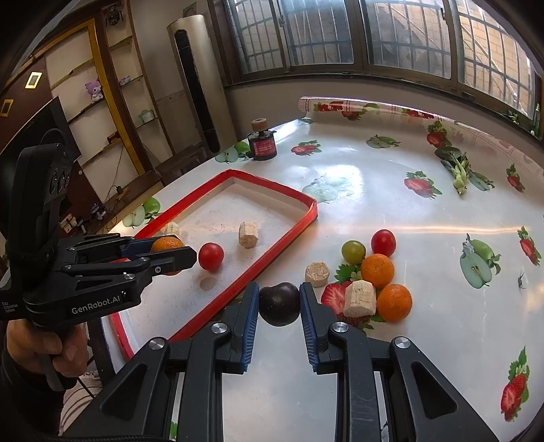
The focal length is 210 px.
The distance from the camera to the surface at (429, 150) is 15.4 inches.
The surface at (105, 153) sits 54.8 inches from the camera.
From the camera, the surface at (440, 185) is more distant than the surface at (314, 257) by 2.0 inches.
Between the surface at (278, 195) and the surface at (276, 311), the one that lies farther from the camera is the surface at (278, 195).
